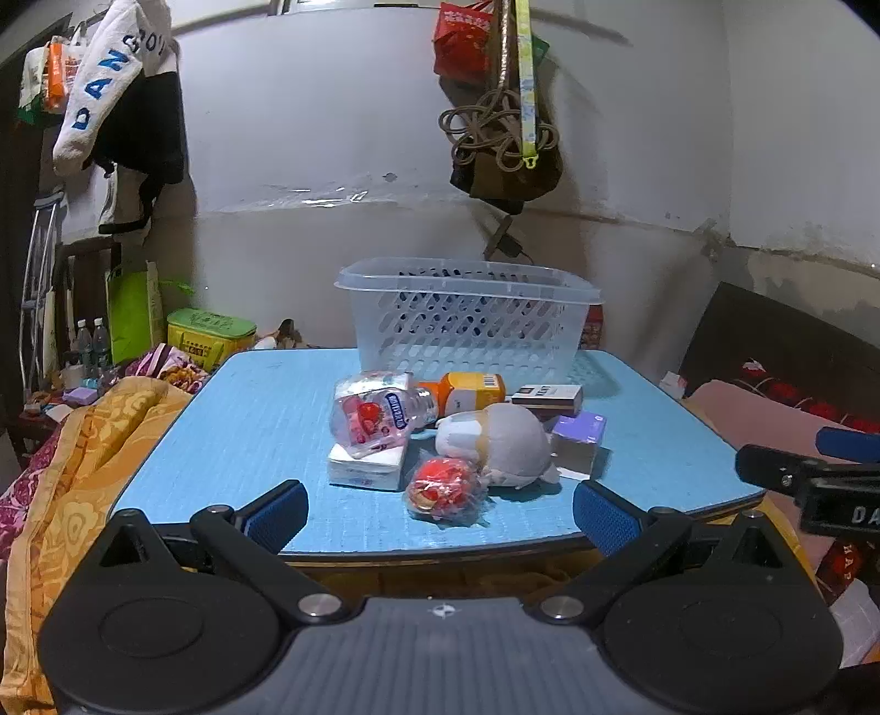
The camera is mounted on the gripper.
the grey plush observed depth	280 mm
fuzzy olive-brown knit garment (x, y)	No fuzzy olive-brown knit garment in this image
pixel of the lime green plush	Not visible
